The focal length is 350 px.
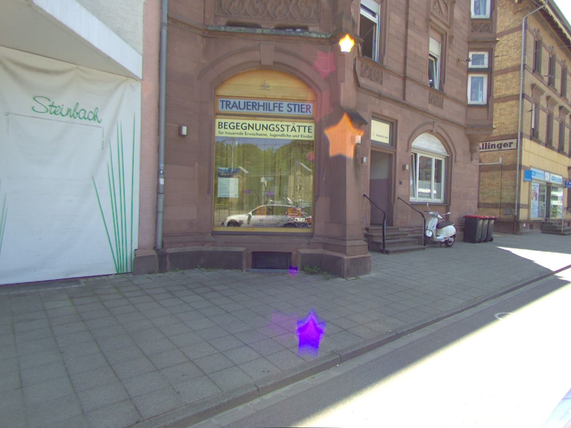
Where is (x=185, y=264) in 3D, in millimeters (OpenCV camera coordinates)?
(-1871, 912, 6712)

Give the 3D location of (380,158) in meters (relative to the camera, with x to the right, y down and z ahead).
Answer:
(3.18, -1.78, 11.68)

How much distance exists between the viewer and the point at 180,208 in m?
6.84

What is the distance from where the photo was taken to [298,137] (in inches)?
291

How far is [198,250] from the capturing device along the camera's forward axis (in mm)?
6870

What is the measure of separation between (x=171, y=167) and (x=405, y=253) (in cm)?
655

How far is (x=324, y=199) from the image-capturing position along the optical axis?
7.21m

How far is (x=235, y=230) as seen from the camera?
741 cm

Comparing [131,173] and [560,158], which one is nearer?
[131,173]

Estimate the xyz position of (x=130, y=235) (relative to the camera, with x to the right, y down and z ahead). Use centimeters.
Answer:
(-270, 37, 632)

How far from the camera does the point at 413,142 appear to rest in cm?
1201

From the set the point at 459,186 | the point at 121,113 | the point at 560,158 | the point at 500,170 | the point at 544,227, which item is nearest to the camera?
the point at 121,113

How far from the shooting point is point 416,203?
12268 mm

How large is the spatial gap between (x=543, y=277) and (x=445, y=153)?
6.73 m

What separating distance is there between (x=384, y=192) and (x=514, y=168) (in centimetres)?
1232

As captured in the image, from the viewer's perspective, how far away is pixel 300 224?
7.47m

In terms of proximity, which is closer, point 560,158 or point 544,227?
point 544,227

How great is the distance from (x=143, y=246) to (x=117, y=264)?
19.8 inches

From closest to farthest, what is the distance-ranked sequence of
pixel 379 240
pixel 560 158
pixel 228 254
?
pixel 228 254, pixel 379 240, pixel 560 158

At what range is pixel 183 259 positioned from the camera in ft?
21.9

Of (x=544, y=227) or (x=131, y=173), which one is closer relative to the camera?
(x=131, y=173)

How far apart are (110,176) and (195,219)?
1695 mm

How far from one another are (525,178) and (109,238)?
21.0 metres
